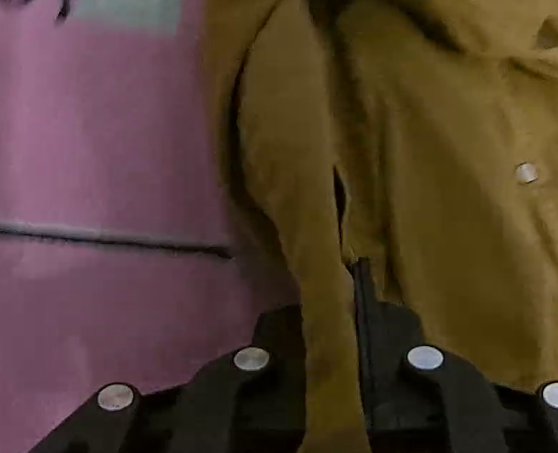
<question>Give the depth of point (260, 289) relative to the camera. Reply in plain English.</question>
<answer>Its depth is about 129 mm.</answer>
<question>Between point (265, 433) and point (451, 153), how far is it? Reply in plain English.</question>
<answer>Roughly 113 mm.</answer>
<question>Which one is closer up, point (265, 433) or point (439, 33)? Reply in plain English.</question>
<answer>Point (265, 433) sits closer.</answer>
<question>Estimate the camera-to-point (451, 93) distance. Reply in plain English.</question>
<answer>153 mm, roughly.</answer>
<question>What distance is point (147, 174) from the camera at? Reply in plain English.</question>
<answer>The depth is 124 mm.</answer>
